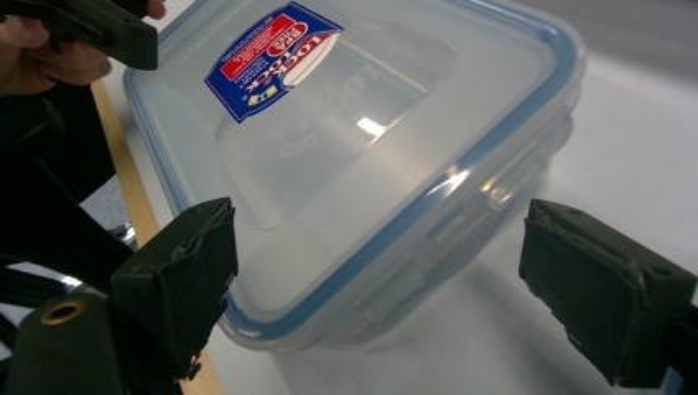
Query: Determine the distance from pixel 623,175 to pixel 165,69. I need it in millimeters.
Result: ~230 millimeters
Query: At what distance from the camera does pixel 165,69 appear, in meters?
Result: Estimated at 0.203 meters.
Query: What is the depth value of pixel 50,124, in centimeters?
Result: Its depth is about 33.0 centimeters.
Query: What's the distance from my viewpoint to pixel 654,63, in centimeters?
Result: I'd estimate 15.1 centimeters.
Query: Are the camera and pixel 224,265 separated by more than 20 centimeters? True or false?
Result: false
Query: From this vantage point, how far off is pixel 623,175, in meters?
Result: Maybe 0.136 meters.
